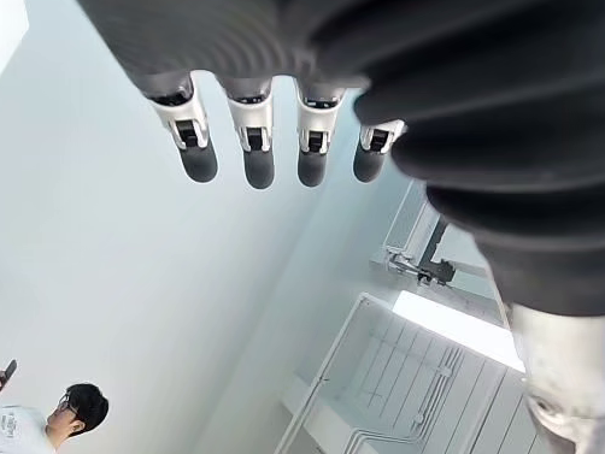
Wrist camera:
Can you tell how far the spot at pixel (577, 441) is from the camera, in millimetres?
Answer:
Estimated at 113 mm.
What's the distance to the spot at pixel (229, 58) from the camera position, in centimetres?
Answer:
Around 8.2 cm.
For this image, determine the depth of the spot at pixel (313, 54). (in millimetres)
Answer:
The camera is 70 mm from the spot at pixel (313, 54).
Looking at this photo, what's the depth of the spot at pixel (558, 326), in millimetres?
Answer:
Maybe 76 mm.
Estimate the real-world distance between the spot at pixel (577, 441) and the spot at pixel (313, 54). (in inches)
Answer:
Approximately 5.7 in.
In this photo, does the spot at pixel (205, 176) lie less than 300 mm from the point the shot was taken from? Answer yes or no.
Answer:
Yes.
